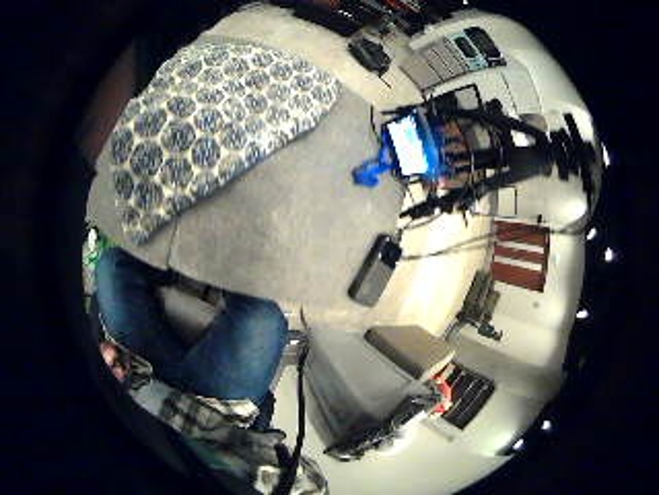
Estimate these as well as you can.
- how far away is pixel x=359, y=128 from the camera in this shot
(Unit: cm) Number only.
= 27.6
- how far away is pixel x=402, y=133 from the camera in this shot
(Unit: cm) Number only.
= 26.2
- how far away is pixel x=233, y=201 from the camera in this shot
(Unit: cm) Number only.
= 19.4
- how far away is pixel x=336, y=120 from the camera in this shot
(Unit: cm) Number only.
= 25.1
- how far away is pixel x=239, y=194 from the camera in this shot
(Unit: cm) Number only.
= 19.8
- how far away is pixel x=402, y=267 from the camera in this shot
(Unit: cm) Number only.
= 130.0
